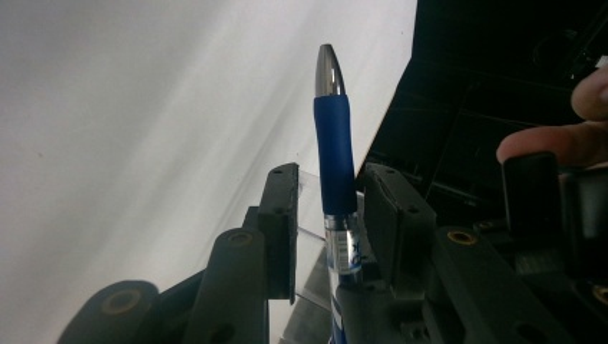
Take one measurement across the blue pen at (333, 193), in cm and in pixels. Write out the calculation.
Physical size ≈ 1.0 cm
Edges: (322, 195), (355, 192)
Apparent size = √((355 − 322)² + (195 − 192)²) = 33 px
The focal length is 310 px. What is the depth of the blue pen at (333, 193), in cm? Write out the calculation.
Depth = focal length × physical size / apparent size = 310 × 1.0 / 33 = 9.4 cm
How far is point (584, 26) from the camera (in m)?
1.10
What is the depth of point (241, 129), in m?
0.19
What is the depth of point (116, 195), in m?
0.13
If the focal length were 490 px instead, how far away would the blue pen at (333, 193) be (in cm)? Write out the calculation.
Depth = focal length × physical size / apparent size = 490 × 1.0 / 33 = 14.8 cm
